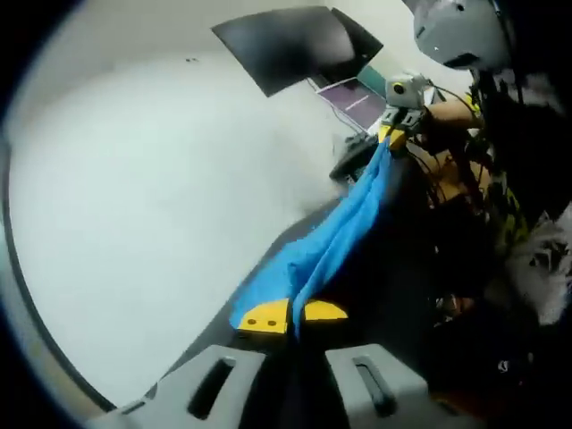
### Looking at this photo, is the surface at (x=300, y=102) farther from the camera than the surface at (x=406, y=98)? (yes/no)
yes

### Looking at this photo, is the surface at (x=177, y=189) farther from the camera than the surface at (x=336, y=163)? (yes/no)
no

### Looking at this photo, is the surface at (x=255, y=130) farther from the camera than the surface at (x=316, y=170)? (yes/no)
no

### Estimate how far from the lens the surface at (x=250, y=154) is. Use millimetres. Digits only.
1049

